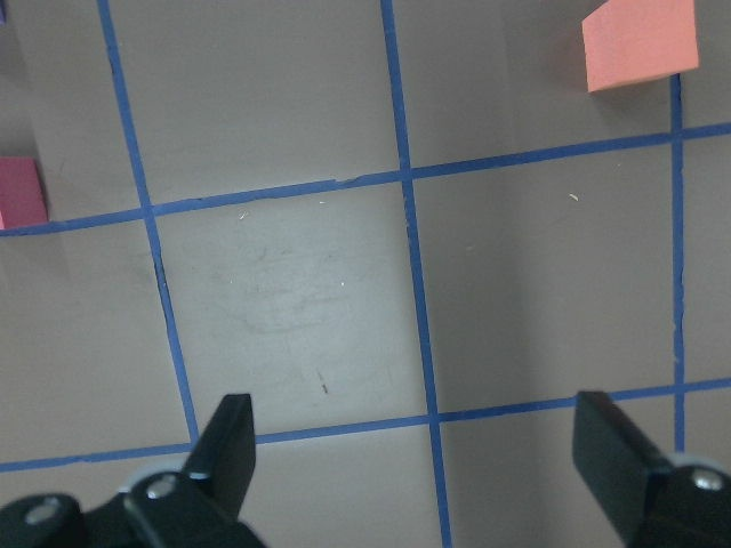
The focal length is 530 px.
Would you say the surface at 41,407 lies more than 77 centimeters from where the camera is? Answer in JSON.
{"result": false}
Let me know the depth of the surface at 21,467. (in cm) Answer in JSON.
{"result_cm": 54.8}
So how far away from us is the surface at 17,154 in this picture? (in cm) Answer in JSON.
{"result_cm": 47.9}
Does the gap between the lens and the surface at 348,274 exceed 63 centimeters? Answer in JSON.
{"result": false}
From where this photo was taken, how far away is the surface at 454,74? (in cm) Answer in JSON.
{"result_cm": 46.0}
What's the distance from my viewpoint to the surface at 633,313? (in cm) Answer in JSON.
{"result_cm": 50.4}
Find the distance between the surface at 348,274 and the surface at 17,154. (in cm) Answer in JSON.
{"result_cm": 31.7}
